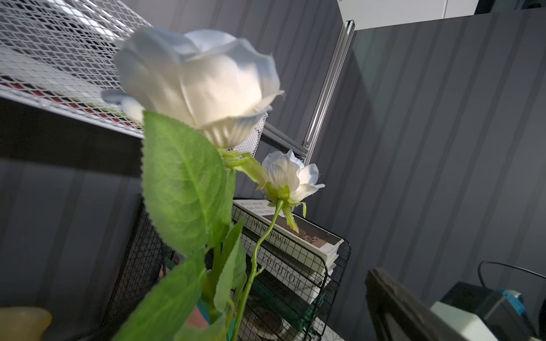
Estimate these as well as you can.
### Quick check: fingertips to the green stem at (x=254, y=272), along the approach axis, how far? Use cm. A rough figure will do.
around 9 cm

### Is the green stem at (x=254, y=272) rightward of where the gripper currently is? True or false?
false

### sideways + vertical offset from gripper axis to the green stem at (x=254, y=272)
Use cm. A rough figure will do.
2 cm left / 12 cm down

